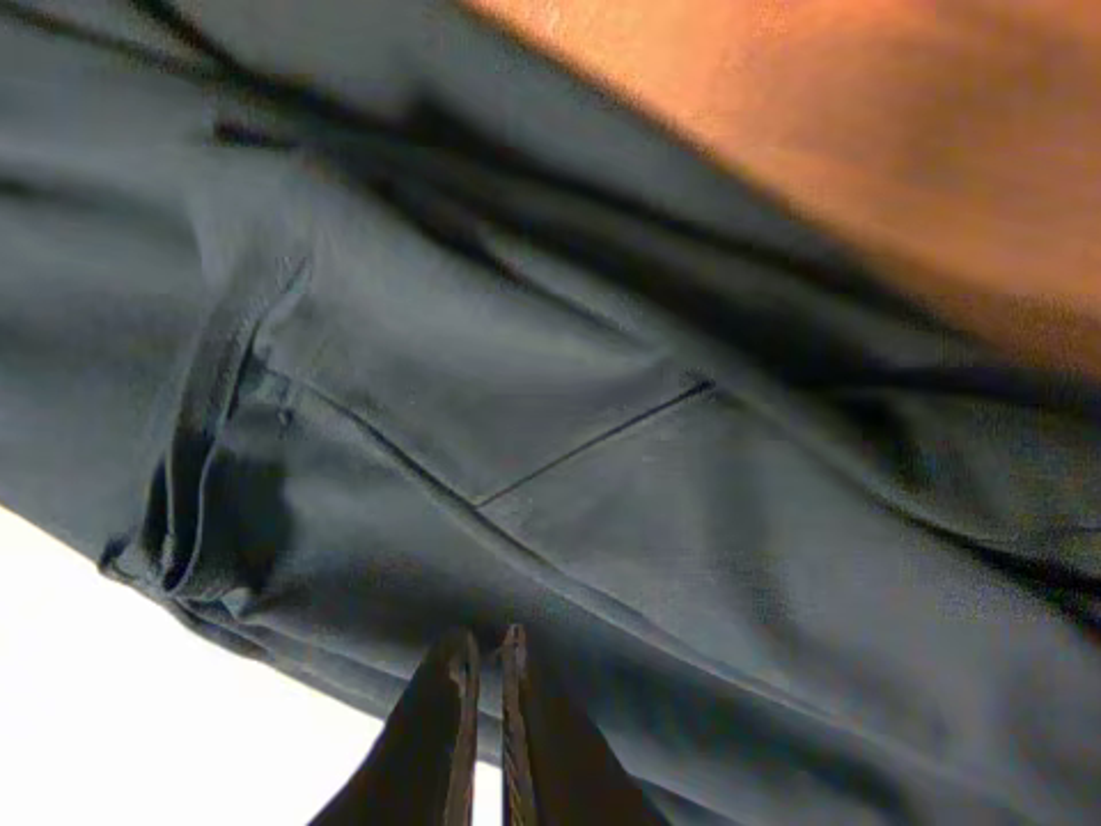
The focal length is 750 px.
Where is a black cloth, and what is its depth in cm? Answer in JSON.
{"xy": [336, 320], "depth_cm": 18.2}
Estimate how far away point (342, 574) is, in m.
0.194
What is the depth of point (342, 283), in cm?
17.8
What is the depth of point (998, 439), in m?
0.158
